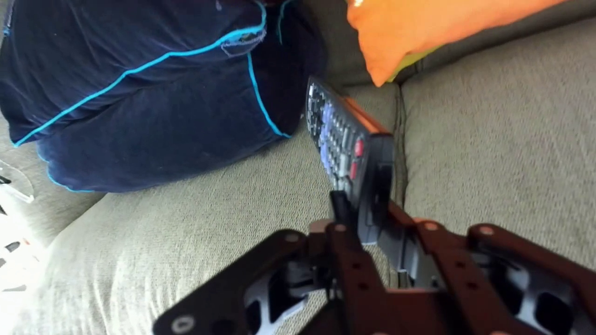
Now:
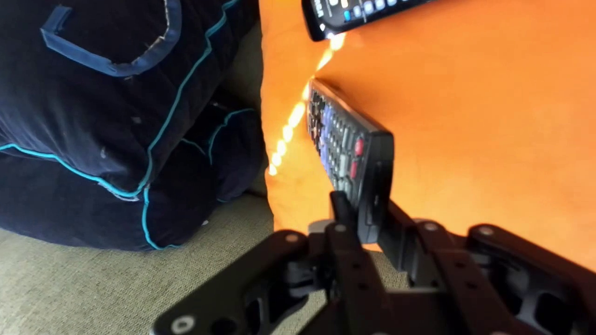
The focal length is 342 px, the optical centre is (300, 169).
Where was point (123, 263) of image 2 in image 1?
[250, 168]
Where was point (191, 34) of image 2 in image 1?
out of view
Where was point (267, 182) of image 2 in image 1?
[353, 19]
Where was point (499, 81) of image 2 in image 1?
out of view
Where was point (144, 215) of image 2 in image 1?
[257, 96]
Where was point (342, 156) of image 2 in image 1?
moved
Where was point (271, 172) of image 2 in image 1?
[356, 3]
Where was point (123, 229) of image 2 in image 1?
[244, 119]
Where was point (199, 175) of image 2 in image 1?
[283, 58]
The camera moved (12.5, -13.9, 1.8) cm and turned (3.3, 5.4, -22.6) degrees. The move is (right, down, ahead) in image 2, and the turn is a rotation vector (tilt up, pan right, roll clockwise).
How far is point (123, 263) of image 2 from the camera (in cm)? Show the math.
Match in image 1: (250, 168)
Lens distortion: small
Corrected for the turn = (250, 168) rotated by (-3.3, -5.4, 22.6) degrees = (218, 162)
Disparity in y = 162 - 263 = -101 px
Pixels from centre = 162 - 169 = -7 px
Depth = (focal length * move down - pixels from centre * move ahead) / disparity = (342 * (-13.9) - (-7) * 1.8) / (-101) = (-4753.8 - (-12.6)) / (-101) = -4741.2 / (-101) = 46.9 cm
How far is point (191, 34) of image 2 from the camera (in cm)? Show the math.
Match in image 1: out of view, so can't triangulate
Depth by eye: about 38.6 cm
